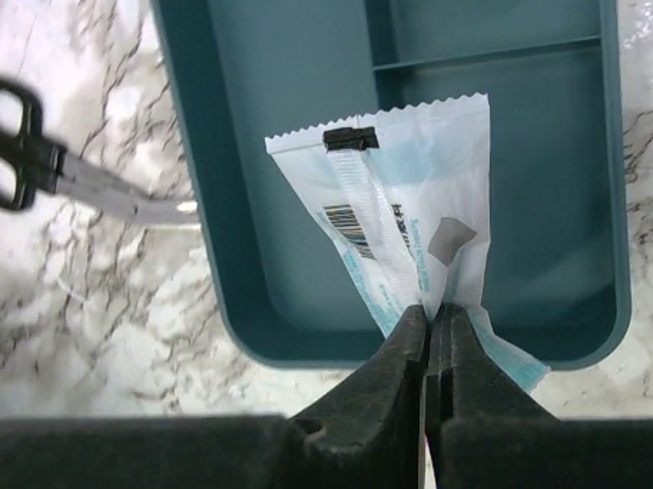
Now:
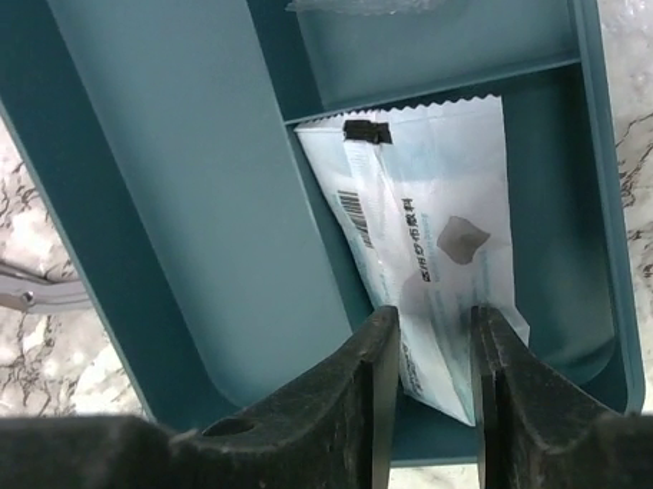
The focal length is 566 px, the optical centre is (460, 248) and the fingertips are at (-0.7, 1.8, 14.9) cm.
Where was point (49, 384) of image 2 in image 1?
[132, 292]
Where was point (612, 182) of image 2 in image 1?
[617, 161]
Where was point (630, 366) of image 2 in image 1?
[619, 324]
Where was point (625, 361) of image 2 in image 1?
[616, 317]
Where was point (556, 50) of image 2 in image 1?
[584, 39]
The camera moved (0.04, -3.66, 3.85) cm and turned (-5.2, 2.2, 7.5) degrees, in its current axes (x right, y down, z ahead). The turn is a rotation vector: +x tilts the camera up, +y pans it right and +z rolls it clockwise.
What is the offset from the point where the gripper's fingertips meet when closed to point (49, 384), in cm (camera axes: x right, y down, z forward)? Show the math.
Same point in image 1: (132, 292)
Lens distortion: small
Without the rotation = (132, 292) rotated by (5.2, -2.2, -7.5) degrees = (110, 286)
Shift in y = 286 - 384 = -98 px
Pixels from centre = 286 - 248 = 38 px
Depth = (focal length × move down - pixels from centre × move ahead) / shift = (566 × (-3.66) - 38 × 3.85) / (-98) = (-2071.56 - 146.3) / (-98) = -2217.86 / (-98) = 22.6 cm
Right of the camera ≈ -16.7 cm
Down from the camera ≈ 5.5 cm
Offset = (right, down, depth) - fingertips = (-16.7, 5.5, 22.6) - (-0.7, 1.8, 14.9) = (-16.0, 3.7, 7.7) cm
If I closed now, would that point be between the fingertips? no
